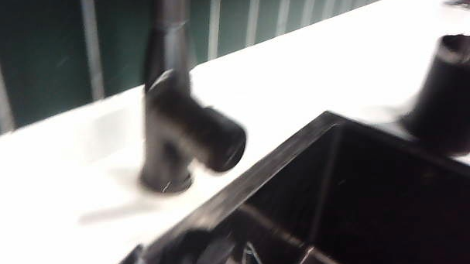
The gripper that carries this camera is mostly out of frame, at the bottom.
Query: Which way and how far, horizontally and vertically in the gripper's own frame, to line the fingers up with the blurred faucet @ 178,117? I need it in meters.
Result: Move 0.029 meters left and 0.045 meters down.
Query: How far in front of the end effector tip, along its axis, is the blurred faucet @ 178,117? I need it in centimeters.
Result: Around 16.0 centimeters to go.
